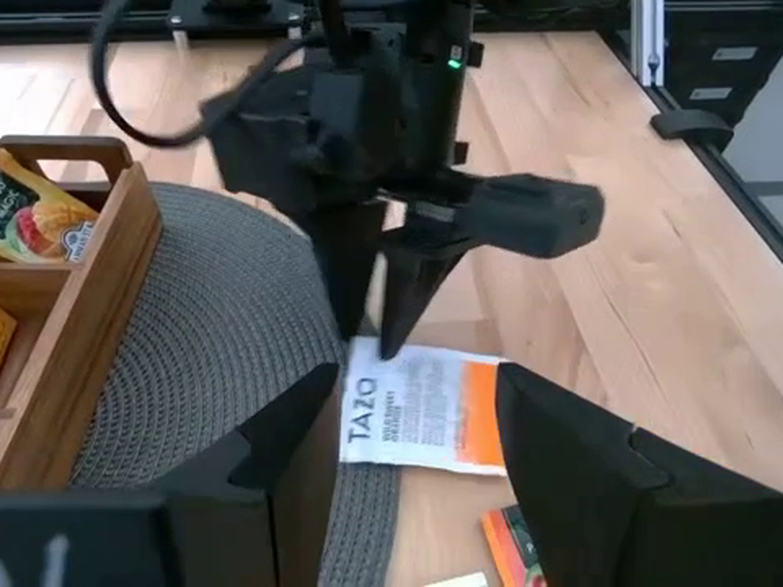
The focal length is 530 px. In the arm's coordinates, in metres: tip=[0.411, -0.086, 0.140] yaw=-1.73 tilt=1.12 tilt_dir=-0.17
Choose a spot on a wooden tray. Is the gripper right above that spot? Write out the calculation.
Wooden tray: pixel (4, 447)
Going straight down, the gripper lands: below the picture
Error right in the picture ≈ -0.143 m
Error up in the picture ≈ 0.031 m
Picture right, in the arm's axes = (cos(yaw), sin(yaw)) = (cos(-1.73), sin(-1.73)) = (-0.159, -0.987)
Picture up, in the arm's axes = (-sin(yaw), cos(yaw)) = (0.987, -0.159)
Move = error right × picture right + error up × picture up = -0.143 × (-0.159, -0.987) + 0.031 × (0.987, -0.159) = (0.053, 0.136) m
Goal = tip + move = (0.411, -0.086) + (0.053, 0.136) = (0.464, 0.050) m
Length of the move = √(0.053² + 0.136²) = 0.146 m
Lined up (within 0.02 m)? 0.146 ≥ 0.02, so no
